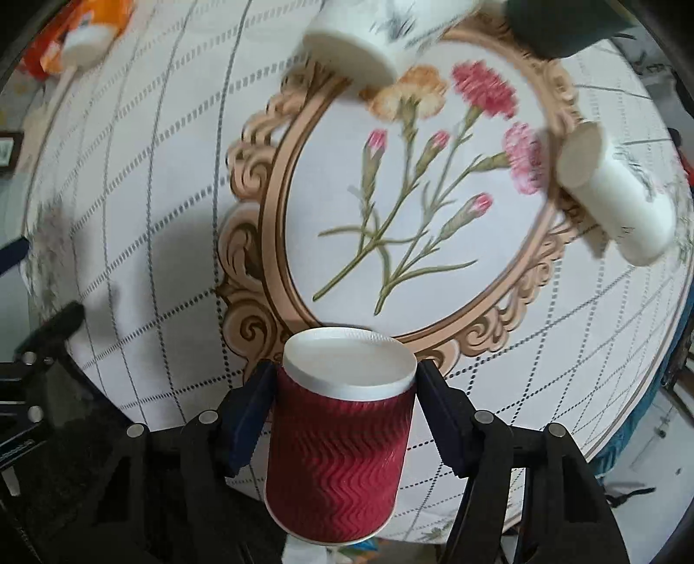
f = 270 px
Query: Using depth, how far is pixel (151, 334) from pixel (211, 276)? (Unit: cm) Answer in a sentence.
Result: It's about 7.9cm.
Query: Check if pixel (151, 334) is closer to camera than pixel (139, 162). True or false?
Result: false
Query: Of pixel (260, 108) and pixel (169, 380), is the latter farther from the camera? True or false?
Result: true
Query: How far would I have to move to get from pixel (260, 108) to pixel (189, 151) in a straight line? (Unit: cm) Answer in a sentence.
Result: I'd say 5.1cm.
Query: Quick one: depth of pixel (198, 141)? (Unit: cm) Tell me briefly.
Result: Somewhere near 12.5cm.
